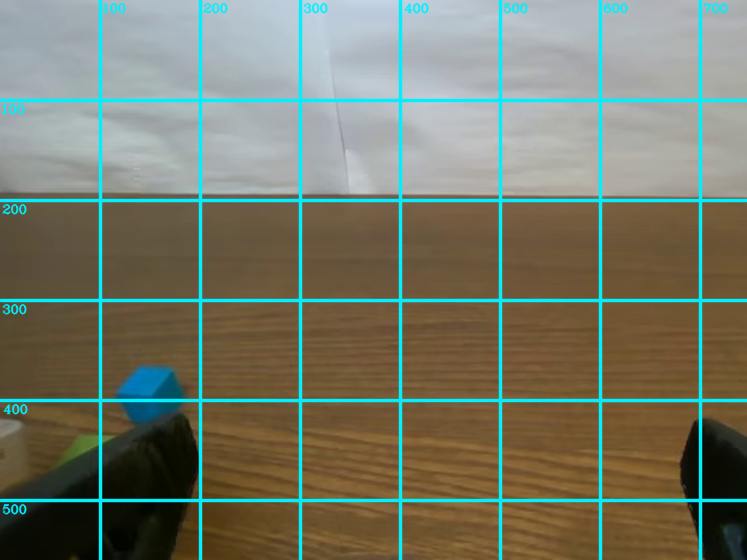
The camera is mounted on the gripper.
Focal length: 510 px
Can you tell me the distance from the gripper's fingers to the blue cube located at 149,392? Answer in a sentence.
The fingertips are 11.8 inches from the blue cube located at 149,392.

